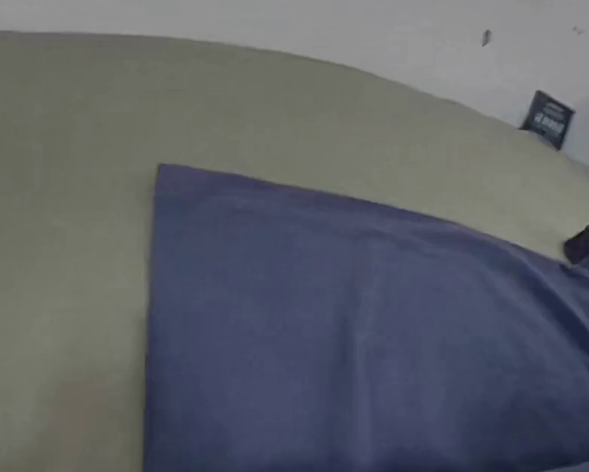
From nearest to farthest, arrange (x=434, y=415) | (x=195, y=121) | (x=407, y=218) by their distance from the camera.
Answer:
1. (x=434, y=415)
2. (x=407, y=218)
3. (x=195, y=121)

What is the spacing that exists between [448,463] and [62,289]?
237 mm

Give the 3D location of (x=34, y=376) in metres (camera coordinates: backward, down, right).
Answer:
(-0.169, 0.064, -0.124)

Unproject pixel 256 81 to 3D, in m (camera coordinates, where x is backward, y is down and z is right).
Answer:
(-0.634, -0.235, -0.047)

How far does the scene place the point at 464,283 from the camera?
32.7 cm

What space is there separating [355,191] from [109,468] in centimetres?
32.6

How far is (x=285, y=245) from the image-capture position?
0.298 meters

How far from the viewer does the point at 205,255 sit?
0.880ft

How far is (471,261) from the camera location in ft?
1.176

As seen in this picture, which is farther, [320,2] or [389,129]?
[320,2]

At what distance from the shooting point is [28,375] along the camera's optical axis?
16.8 centimetres

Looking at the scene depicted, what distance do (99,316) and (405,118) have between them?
0.608m

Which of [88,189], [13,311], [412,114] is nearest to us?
[13,311]

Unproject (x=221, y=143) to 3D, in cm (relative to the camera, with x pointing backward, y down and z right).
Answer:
(-41.5, -9.2, -6.7)

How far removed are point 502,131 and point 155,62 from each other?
2.428ft

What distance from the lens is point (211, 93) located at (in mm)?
536

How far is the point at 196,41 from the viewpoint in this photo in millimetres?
820

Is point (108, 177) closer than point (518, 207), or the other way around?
point (108, 177)

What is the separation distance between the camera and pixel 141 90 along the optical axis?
1.636 feet

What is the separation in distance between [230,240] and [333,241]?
0.251 feet

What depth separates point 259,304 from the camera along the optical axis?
0.249m

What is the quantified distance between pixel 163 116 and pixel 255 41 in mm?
534

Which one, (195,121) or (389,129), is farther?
(389,129)
